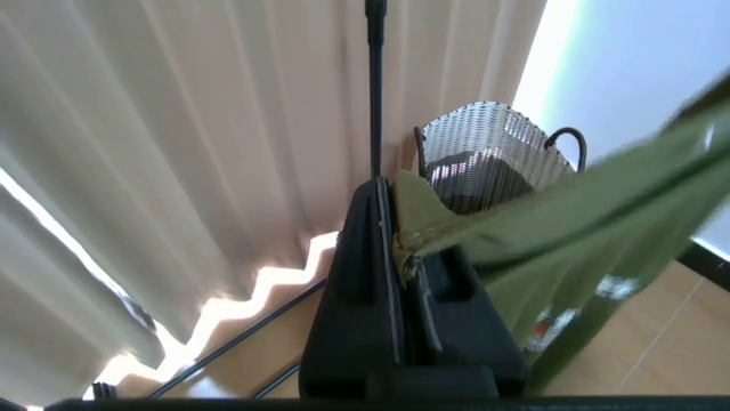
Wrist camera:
Input: How far into the scene is point (438, 163), counting from the camera (cm)? Use a full sentence.
Output: The camera's distance to point (438, 163) comes out to 106.7 cm.
Input: Find the depth of point (67, 53). [cm] Use a full sentence.
Output: As far as I can tell, point (67, 53) is 53.9 cm from the camera.
Input: Work out how far point (593, 126) is from the camera's viewpoint. [cm] Use a full sentence.
Output: Relative to the camera, point (593, 126) sits at a depth of 123.8 cm.
Input: Could you check if point (497, 21) is closer to the camera than 300 cm? Answer yes or no.
Output: yes
Input: Is point (559, 57) nearer than 60 cm to the camera or not? Answer yes or no.
Output: no
Input: Find the distance between point (203, 143) and the camera. [cm] Use a full sentence.
Output: In camera coordinates, point (203, 143) has a depth of 79.1 cm.
Input: Find the distance between point (144, 359) and the camera. [cm] Use a full sentence.
Output: Relative to the camera, point (144, 359) sits at a depth of 94.0 cm.
